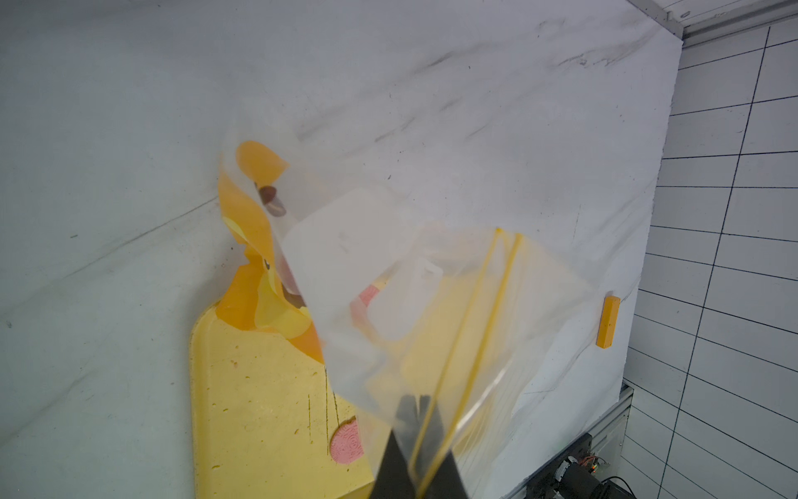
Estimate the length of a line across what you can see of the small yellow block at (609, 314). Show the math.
True size ≈ 9.5 cm
Edge pixels: (603, 348), (613, 296)
Size in the image = √((613 - 603)² + (348 - 296)²) = 53 px
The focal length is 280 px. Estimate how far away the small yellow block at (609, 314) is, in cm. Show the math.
Depth = focal length × true size / size in the image = 280 × 9.5 / 53 = 50.2 cm
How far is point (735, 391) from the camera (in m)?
0.525
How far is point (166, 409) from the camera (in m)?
0.193
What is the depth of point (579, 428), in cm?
57.0
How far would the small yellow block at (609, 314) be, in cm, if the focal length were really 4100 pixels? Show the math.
Depth = focal length × true size / size in the image = 4100 × 9.5 / 53 = 734.9 cm
